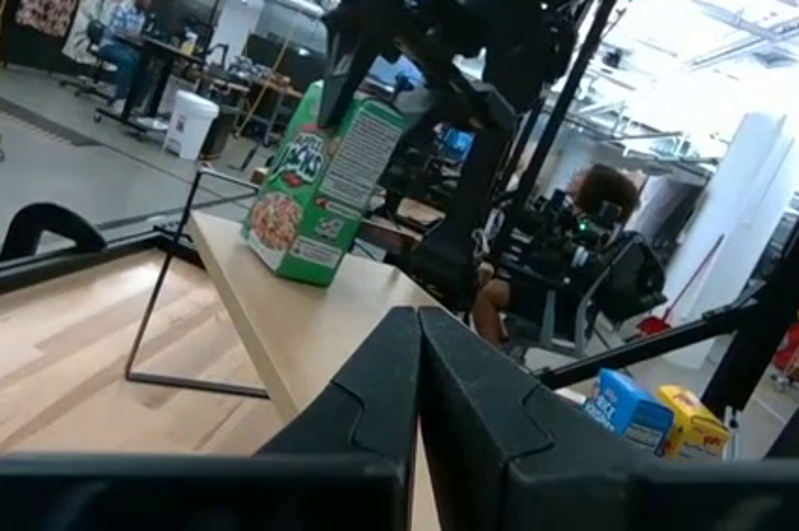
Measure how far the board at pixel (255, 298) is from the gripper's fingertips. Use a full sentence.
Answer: The board at pixel (255, 298) lies roughly 0.248 metres from the fingertips.
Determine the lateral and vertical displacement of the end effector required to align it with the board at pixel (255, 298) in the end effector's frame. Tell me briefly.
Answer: Move 0.074 metres to the left and 0.098 metres down.
